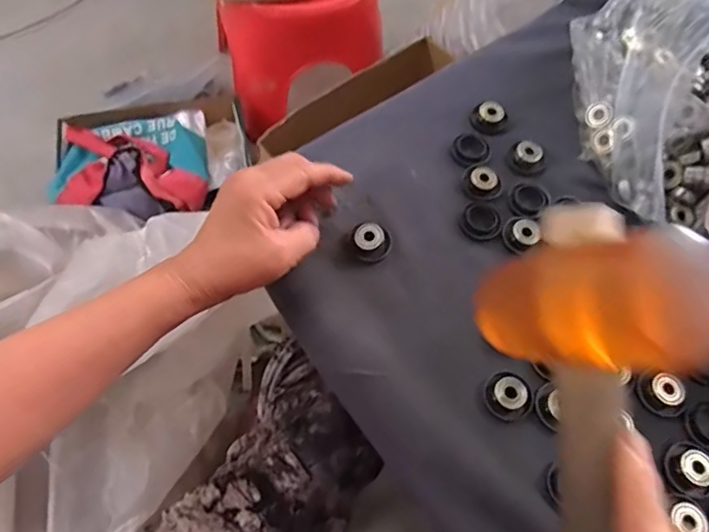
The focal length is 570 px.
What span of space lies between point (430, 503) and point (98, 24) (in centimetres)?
126.7

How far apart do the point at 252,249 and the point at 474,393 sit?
0.587 ft

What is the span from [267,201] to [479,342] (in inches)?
6.94

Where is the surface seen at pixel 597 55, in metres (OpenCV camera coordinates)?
(0.206, -0.178, 0.480)

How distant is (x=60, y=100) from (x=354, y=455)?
41.27 inches

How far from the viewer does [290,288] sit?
0.416 metres

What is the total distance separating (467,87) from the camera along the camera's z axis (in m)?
0.512

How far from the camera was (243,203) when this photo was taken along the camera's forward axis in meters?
0.361

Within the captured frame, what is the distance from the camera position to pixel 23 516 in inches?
26.65

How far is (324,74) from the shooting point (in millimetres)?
946

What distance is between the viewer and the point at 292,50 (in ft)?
3.072

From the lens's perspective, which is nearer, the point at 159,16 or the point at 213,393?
the point at 213,393

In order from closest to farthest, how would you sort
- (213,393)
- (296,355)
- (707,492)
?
(707,492) → (296,355) → (213,393)

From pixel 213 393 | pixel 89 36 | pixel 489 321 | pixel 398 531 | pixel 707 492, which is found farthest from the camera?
pixel 89 36

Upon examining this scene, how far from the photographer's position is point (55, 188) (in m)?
0.885

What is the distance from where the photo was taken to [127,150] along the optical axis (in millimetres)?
897

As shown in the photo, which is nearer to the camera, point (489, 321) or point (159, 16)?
point (489, 321)

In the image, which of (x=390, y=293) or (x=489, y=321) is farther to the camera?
(x=390, y=293)

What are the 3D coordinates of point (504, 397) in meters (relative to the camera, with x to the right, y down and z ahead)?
(0.101, 0.088, 0.380)

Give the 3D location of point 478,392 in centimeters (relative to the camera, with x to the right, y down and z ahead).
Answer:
(8.5, 8.7, 38.8)

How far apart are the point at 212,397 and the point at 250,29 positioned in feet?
1.963

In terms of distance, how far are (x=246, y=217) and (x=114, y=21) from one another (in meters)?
1.114

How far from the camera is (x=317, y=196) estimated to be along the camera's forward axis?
16.56 inches
